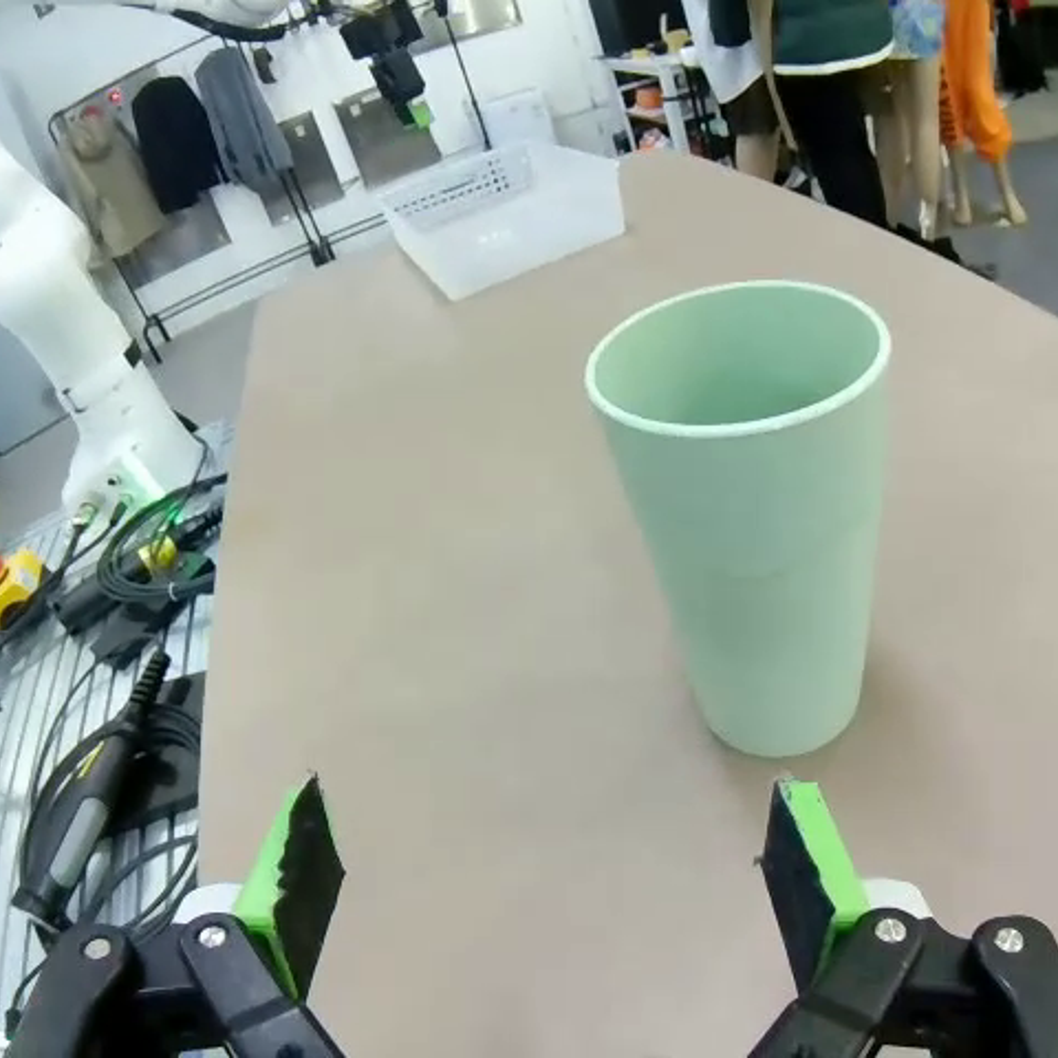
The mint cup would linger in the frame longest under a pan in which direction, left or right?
right

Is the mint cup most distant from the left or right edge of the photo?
left

